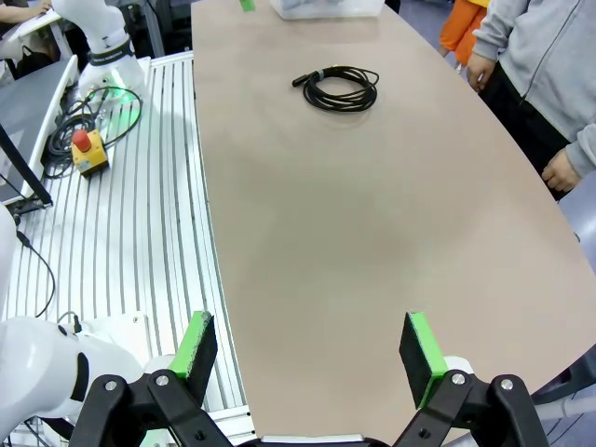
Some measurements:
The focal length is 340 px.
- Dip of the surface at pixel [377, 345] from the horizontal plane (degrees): 0
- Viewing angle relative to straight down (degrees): 31
